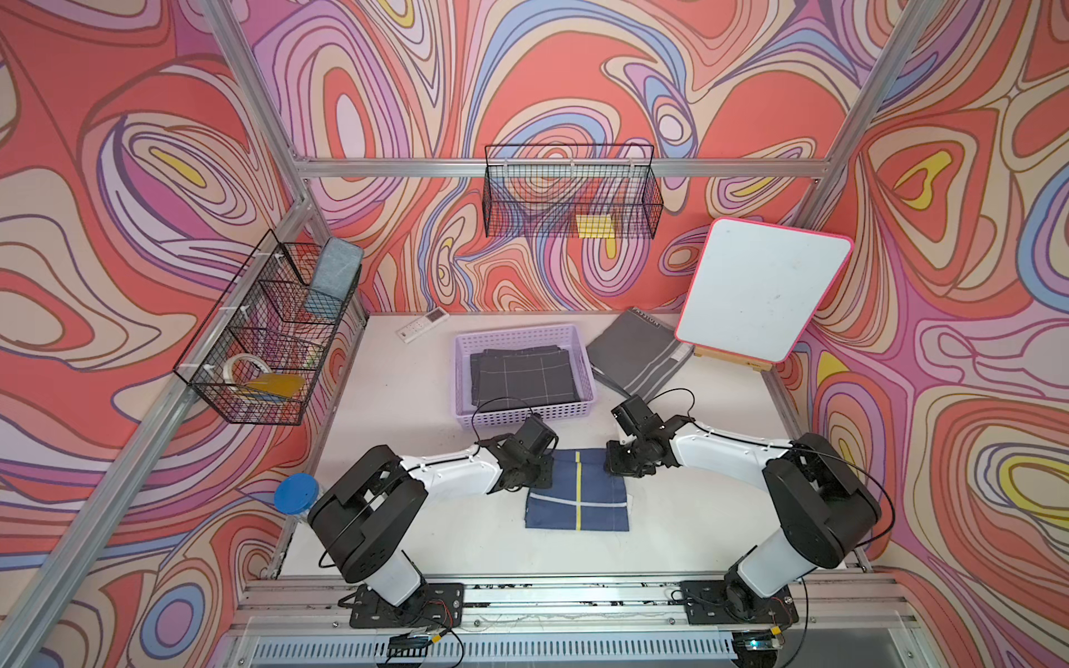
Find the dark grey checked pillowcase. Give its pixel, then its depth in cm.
(540, 376), 105.0 cm
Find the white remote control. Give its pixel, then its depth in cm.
(435, 317), 120.2 cm
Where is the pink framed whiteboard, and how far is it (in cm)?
(770, 302), 95.2 cm
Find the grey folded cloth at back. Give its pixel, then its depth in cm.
(635, 343), 113.9 cm
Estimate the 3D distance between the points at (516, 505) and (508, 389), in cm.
28.2
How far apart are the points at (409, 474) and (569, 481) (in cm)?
50.6
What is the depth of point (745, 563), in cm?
64.0
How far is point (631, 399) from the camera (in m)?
0.755
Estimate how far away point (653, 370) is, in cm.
106.8
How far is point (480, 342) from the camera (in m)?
1.092
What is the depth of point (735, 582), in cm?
66.9
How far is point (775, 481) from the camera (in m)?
0.467
